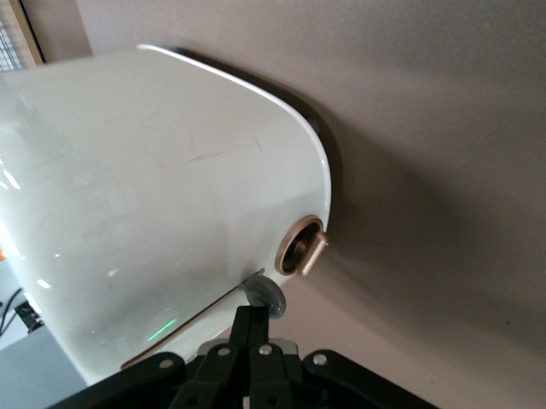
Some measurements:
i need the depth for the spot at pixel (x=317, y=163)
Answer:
183 mm
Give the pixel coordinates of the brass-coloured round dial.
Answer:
(x=301, y=247)
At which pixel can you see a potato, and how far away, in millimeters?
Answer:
can't see any potato
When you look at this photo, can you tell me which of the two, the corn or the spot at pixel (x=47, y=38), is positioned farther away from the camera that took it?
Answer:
can't see any corn
